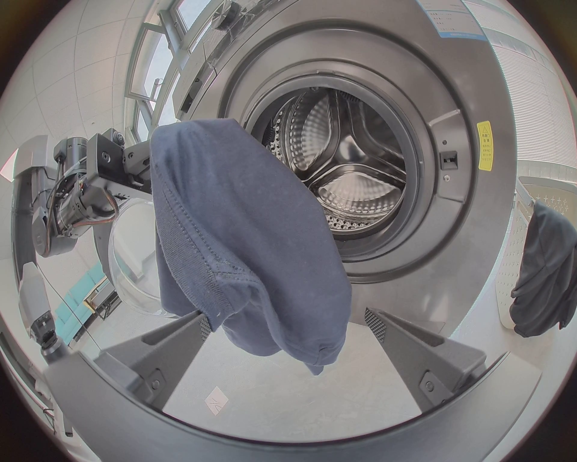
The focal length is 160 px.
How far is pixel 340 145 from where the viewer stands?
427 millimetres

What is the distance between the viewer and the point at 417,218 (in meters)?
0.178

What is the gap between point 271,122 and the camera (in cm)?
26.5

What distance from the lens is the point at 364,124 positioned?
35.0 centimetres

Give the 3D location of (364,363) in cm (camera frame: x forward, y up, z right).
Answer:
(32.3, -36.7, 21.0)

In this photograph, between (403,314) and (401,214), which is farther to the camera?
(403,314)

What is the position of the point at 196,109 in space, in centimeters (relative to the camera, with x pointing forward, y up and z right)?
(26.2, 27.3, -20.7)

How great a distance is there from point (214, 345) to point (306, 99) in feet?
3.301

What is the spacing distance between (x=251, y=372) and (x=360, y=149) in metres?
0.799

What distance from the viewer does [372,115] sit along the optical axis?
0.331 meters

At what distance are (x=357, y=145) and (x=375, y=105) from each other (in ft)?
1.010

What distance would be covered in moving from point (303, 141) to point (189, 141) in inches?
18.96

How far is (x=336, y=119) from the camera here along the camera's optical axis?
38.7 cm

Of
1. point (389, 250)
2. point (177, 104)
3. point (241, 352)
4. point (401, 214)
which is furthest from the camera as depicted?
point (241, 352)

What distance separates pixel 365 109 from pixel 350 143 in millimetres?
105

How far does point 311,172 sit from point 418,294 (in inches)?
19.52

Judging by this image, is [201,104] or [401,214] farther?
[201,104]

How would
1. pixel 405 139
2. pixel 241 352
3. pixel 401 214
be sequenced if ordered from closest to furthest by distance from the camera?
pixel 405 139
pixel 401 214
pixel 241 352

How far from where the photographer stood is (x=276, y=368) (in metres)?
0.402

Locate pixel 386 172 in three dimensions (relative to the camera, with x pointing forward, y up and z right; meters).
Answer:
(0.403, 0.173, 0.290)

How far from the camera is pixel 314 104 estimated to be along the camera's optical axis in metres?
0.407

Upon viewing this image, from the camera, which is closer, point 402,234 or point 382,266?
point 402,234

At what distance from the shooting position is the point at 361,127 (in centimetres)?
35.9
